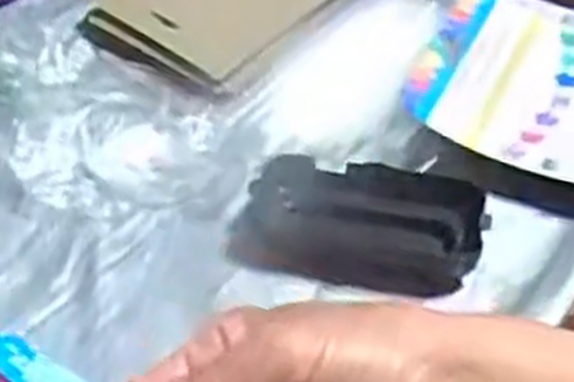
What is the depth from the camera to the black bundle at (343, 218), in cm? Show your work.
Edges: (246, 202), (482, 248)
Real size across the line of sight ~ 11.5 cm
Size in pixels = sqrt((482 - 246)**2 + (248 - 202)**2) = 240 px
Focal length ~ 1030 px
Depth = focal length * real size / size in pixels = 1030 * 11.5 / 240 = 49.4 cm
